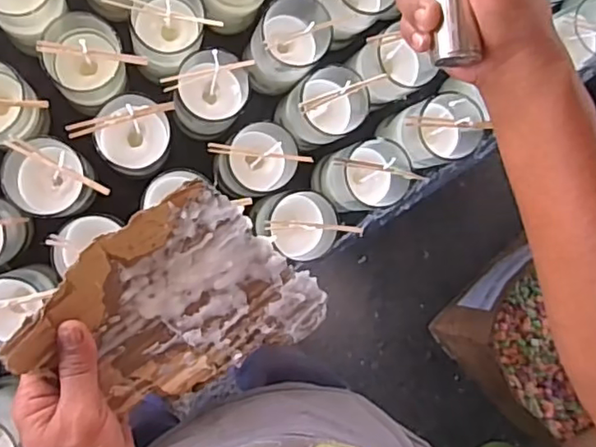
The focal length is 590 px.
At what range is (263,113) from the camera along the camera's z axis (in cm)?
63.0

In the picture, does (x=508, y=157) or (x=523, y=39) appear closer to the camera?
(x=523, y=39)

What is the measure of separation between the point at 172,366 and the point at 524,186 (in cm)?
25.6

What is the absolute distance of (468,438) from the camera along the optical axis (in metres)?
1.47

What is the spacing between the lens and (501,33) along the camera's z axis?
350 mm

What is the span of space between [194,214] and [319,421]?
272mm

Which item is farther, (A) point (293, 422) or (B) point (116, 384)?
(A) point (293, 422)

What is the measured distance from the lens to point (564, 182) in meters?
0.36

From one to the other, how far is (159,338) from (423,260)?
3.613 ft

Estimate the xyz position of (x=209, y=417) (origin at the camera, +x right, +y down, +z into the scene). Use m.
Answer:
(-0.092, 0.195, 0.595)

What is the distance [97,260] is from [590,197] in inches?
11.85

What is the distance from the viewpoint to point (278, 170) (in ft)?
1.89

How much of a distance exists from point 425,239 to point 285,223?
2.939 ft

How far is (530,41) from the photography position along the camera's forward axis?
0.35 meters

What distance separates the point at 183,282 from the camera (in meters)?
0.39

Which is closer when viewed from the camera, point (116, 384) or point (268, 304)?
point (116, 384)

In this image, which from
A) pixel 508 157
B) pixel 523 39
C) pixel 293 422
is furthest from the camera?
pixel 293 422

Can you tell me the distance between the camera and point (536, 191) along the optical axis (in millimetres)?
377

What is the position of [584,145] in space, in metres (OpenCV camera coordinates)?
(0.166, -0.047, 0.355)

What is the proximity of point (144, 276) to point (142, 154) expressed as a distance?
0.19 m

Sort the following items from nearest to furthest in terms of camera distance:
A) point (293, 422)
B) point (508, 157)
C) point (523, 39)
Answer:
point (523, 39) < point (508, 157) < point (293, 422)

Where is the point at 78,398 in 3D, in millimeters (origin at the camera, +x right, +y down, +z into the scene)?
(-130, 102, 341)

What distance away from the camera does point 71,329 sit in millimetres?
352
